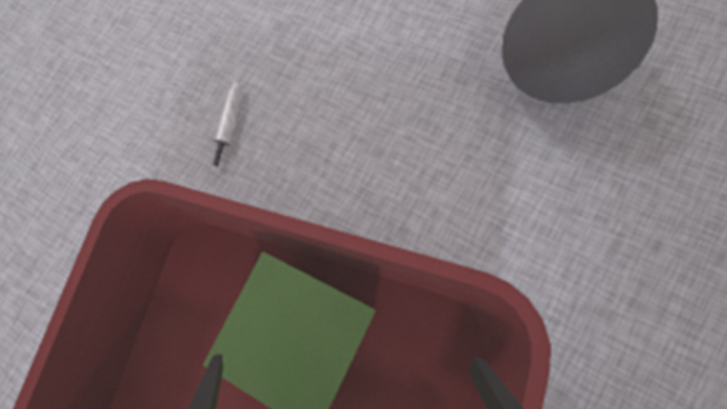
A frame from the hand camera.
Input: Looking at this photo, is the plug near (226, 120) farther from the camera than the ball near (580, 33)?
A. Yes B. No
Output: A
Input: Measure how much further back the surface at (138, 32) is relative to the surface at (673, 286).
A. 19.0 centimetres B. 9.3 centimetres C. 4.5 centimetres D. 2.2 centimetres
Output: C
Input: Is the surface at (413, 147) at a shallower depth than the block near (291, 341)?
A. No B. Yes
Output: A
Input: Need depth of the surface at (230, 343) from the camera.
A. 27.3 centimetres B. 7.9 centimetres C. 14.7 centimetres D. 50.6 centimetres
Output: C
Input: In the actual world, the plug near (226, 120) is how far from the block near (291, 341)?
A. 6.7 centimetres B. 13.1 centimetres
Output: B
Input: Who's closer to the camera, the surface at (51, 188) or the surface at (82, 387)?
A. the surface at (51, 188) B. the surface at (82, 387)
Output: B
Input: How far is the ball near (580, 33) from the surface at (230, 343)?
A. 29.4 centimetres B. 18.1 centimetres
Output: B
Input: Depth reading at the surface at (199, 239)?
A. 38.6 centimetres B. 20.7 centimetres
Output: B
